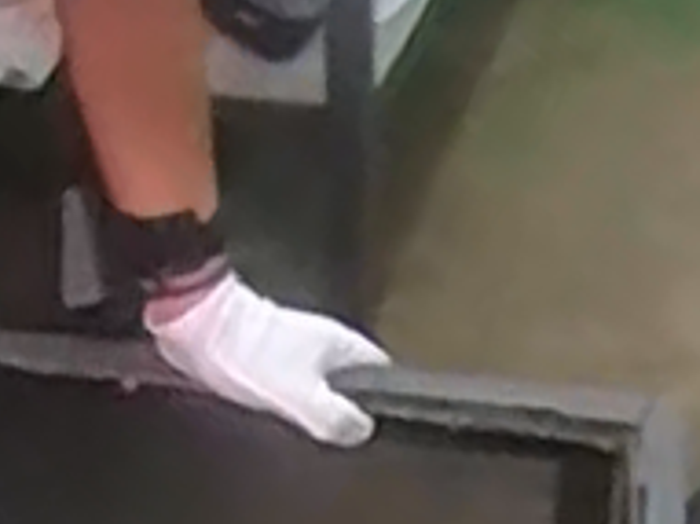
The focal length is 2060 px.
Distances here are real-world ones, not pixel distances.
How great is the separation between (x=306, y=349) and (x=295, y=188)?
28.90 inches

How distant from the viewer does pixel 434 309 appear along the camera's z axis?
2359 millimetres

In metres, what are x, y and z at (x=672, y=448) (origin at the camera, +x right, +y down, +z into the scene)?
(0.171, 0.099, 1.095)

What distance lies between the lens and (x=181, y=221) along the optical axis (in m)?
1.138

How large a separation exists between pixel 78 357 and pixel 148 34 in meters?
0.198

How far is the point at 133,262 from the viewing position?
114.7 cm

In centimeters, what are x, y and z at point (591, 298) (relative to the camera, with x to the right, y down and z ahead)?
(28.2, 4.3, 241.2)

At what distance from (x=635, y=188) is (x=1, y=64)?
0.859 meters

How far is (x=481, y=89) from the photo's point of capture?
8.037 feet

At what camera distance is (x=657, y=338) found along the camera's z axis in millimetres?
2416

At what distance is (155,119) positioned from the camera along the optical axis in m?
1.110

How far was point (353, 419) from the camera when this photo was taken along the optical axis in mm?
1137

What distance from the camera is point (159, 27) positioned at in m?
1.086

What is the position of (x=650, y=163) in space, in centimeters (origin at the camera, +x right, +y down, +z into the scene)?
(36.4, -12.0, 250.2)

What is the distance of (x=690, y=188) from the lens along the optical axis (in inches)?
98.11

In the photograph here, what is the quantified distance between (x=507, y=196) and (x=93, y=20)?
1383 mm
